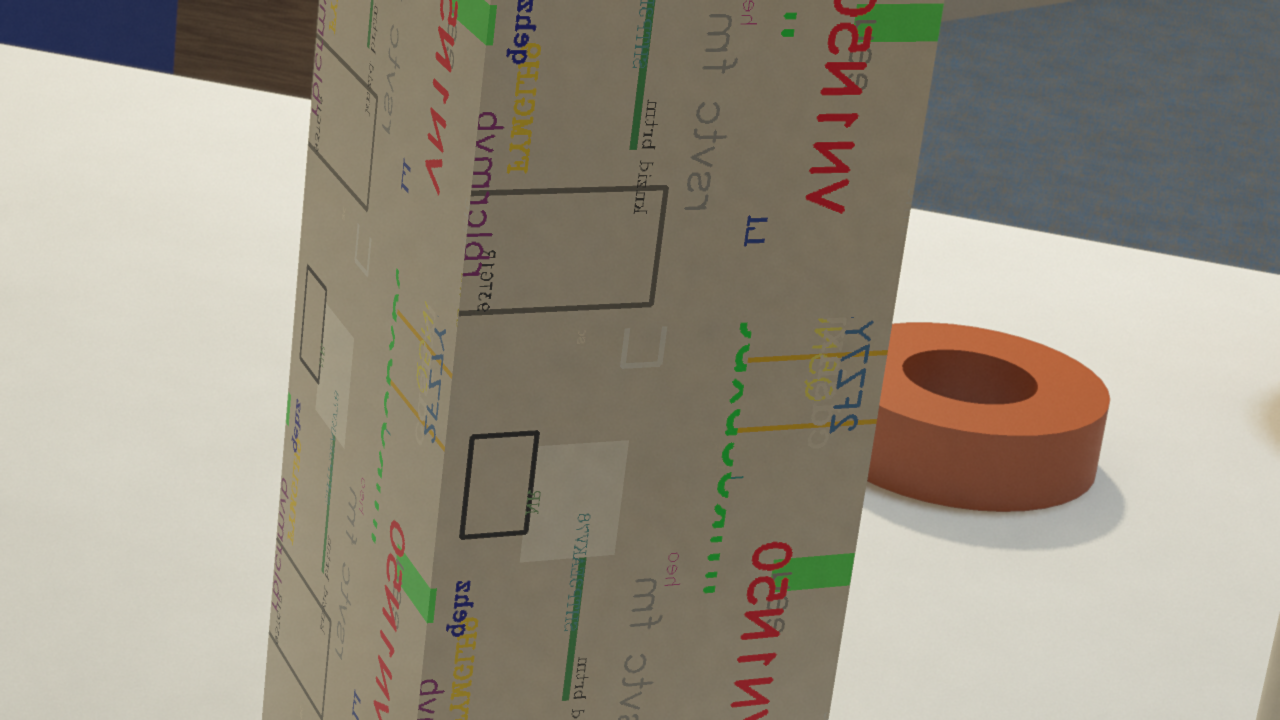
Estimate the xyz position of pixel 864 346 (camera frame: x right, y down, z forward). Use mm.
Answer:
(35, -2, 469)

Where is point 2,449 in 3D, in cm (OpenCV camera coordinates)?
(-13.8, 1.9, 65.9)

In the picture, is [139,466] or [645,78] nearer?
[645,78]

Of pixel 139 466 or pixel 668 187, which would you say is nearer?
pixel 668 187

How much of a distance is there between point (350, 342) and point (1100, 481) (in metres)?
0.276

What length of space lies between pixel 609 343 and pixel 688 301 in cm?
1.4

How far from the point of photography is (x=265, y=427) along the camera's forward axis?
685 mm

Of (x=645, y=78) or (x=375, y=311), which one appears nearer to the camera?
(x=645, y=78)

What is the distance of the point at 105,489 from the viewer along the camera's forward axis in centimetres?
64.6

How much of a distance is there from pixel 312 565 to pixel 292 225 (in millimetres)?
306

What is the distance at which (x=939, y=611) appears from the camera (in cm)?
64.0

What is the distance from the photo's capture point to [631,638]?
474 millimetres

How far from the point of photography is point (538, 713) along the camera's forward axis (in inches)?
18.60

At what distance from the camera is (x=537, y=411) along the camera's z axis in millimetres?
450

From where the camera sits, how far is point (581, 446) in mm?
456

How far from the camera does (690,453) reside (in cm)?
46.4

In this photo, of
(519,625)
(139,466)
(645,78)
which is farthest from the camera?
(139,466)

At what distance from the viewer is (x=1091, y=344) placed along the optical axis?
0.793 meters

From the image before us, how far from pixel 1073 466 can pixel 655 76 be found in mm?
284

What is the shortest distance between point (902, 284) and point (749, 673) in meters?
0.344

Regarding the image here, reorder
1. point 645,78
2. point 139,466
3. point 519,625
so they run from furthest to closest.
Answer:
point 139,466 → point 519,625 → point 645,78

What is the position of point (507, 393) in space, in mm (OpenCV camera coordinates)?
(-19, 5, 447)

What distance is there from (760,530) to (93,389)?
26.1 cm
